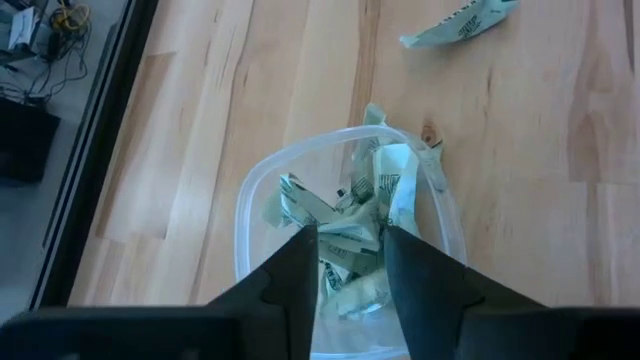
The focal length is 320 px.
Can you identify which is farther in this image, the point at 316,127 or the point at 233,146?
the point at 233,146

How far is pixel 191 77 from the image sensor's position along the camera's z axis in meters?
0.267

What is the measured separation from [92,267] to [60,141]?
234.1 cm

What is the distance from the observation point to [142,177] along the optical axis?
0.263 m

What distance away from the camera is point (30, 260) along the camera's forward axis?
6.109 feet

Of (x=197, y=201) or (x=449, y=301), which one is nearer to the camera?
(x=449, y=301)

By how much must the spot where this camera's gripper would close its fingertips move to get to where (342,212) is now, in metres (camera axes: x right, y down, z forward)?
(-0.002, -0.007, 0.019)

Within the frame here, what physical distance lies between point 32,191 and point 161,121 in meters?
2.462

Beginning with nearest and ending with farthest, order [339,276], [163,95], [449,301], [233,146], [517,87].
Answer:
[449,301], [339,276], [517,87], [233,146], [163,95]

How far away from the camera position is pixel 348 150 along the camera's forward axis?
187mm

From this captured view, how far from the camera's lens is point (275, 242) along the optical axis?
19.4 centimetres

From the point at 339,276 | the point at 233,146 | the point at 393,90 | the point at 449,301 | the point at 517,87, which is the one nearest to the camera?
the point at 449,301

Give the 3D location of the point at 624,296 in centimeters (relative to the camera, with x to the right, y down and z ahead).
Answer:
(11.5, 4.3, 12.2)

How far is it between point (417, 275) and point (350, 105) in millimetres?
136

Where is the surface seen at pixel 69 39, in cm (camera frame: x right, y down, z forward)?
(-184.2, -104.4, 232.9)

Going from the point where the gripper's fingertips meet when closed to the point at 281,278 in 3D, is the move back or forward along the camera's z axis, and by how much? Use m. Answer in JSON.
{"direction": "back", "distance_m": 0.041}

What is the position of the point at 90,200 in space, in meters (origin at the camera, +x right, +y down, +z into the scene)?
(-0.201, 0.015, 0.278)

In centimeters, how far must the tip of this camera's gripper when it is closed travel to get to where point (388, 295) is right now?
3.4

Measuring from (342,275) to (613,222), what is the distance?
111 mm

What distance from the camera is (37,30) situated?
2.325 m

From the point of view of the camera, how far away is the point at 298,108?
0.692 ft

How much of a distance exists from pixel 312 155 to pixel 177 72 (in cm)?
16.3

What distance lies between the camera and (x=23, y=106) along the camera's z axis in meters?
1.954

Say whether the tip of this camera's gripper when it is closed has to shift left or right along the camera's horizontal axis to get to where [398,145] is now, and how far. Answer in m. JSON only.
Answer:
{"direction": "right", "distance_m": 0.018}

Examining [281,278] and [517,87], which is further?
[517,87]

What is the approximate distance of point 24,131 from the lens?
1.956 metres

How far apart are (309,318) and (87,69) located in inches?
105.15
